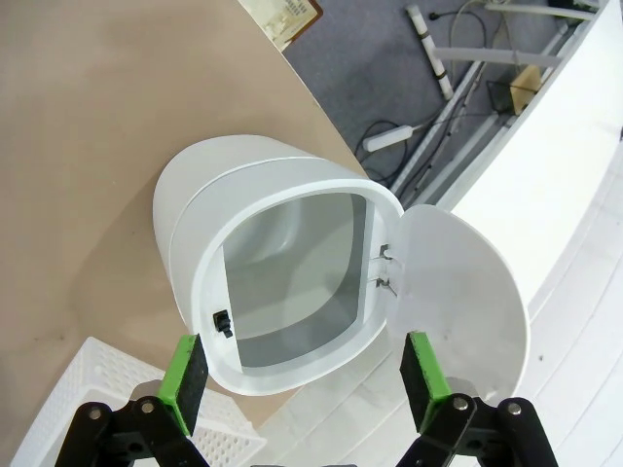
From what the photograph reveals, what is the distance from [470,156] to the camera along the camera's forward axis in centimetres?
179.8

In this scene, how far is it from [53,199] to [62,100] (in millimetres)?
72

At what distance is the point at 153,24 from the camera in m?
0.19

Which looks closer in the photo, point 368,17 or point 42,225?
point 42,225

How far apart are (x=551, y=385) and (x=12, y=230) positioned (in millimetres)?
1478

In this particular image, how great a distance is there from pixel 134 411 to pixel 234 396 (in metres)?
0.33

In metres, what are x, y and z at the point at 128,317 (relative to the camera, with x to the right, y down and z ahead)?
(-0.161, 0.067, 0.278)

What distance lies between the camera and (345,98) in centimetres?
131.2

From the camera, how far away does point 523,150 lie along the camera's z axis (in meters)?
0.51

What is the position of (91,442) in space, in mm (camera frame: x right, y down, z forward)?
(-58, 52, 69)

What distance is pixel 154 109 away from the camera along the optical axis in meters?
0.22

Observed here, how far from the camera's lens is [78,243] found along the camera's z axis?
9.07 inches

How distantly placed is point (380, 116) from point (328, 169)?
4.532ft

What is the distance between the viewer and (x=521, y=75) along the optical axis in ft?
5.34

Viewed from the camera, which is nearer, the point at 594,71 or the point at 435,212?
the point at 435,212

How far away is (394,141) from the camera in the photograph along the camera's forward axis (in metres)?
1.47

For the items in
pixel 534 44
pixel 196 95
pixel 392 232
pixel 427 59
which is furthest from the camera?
pixel 534 44

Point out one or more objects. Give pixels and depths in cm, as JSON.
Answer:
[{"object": "open white bin", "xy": [282, 292], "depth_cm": 28.7}]
